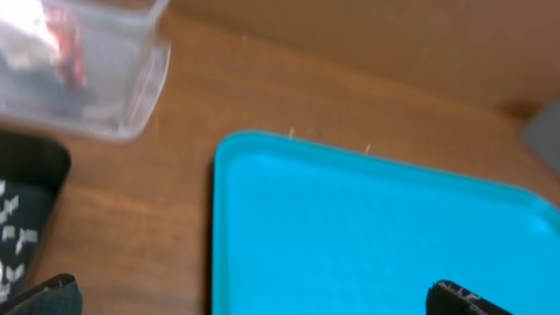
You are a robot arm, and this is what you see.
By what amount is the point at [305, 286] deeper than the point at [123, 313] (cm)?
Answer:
5.6
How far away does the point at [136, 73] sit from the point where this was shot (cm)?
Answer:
27.6
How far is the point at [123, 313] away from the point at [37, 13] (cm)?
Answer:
19.6
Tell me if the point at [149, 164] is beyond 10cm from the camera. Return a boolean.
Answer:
True
